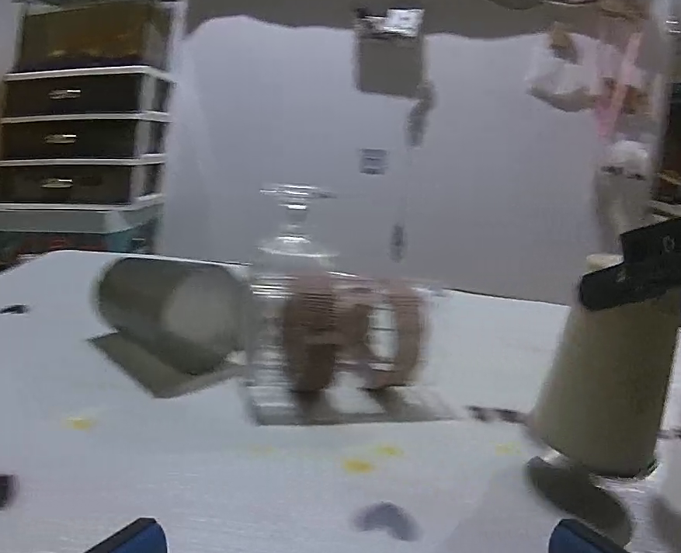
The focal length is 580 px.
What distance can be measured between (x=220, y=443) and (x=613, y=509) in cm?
22.3

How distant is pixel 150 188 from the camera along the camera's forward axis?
1208 millimetres

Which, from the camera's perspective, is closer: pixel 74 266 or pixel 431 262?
pixel 74 266

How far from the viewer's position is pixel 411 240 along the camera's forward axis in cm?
133.0

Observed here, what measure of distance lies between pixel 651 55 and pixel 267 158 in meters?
0.95

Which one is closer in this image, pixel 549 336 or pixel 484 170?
pixel 549 336

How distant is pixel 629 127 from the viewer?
4.023 ft

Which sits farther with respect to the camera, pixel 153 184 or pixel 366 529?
pixel 153 184

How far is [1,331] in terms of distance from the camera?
1.415 ft

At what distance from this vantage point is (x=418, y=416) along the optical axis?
366 millimetres

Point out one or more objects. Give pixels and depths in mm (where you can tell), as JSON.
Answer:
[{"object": "upturned stemmed glass", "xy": [293, 234]}, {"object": "white table", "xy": [204, 506], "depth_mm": 248}, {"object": "grey metal cup", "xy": [173, 312], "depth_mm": 364}]

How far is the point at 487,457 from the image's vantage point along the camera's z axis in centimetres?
32.2

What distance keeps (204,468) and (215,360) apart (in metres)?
0.13

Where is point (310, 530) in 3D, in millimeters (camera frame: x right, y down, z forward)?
(-14, 112, 240)

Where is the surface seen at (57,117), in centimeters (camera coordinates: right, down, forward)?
(-56.6, -34.5, 105.4)

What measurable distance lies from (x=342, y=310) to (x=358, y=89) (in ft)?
3.28

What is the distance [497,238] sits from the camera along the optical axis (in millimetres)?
1319

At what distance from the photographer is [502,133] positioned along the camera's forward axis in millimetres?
1262
